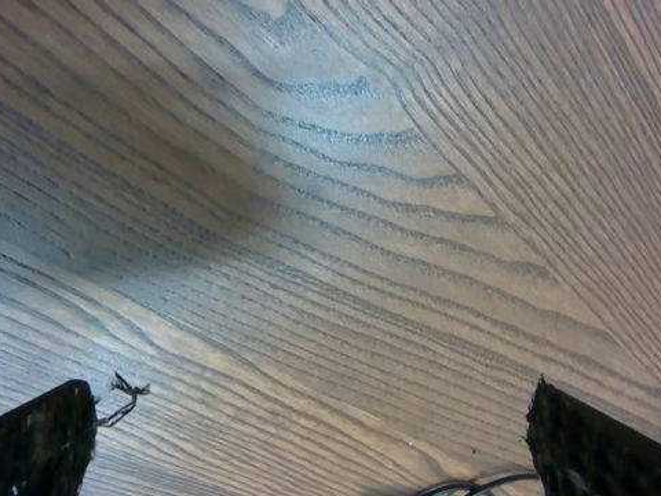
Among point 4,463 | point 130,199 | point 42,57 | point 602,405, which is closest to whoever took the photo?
point 4,463

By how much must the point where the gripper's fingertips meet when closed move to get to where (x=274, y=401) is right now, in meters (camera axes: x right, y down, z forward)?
(-0.023, 0.040, 0.120)

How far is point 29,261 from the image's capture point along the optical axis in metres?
0.154

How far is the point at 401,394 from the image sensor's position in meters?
0.242

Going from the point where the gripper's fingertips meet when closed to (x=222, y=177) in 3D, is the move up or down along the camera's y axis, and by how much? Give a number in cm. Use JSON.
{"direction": "up", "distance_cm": 6.0}

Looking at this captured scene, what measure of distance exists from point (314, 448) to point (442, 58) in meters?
0.197

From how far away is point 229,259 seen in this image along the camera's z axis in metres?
0.179

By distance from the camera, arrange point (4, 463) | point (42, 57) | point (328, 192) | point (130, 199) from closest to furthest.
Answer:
point (4, 463) → point (42, 57) → point (130, 199) → point (328, 192)

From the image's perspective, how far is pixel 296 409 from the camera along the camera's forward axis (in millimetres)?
221

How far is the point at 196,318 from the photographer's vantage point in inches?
7.24

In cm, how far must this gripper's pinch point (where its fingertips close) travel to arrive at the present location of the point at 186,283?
10.0

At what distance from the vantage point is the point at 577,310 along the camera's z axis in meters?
0.263

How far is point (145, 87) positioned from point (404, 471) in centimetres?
24.8

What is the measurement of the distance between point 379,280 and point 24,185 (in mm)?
143

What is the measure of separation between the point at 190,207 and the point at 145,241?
2.1 centimetres

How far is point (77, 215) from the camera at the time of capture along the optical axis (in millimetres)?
154

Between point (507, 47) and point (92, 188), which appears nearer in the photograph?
point (92, 188)

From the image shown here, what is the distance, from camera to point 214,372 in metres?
0.197

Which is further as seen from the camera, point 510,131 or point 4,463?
point 510,131

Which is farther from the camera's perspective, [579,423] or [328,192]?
[328,192]

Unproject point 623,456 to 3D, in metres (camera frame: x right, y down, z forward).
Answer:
(0.045, 0.032, 0.069)

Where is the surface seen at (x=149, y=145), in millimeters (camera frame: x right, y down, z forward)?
(-63, -35, 153)

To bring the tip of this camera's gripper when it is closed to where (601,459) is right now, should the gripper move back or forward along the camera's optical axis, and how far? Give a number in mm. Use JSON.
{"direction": "back", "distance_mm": 21}

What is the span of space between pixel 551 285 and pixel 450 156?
0.106 meters

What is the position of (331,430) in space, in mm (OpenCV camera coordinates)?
(0, 96, 235)

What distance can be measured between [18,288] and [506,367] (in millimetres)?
244

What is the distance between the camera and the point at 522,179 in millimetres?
212
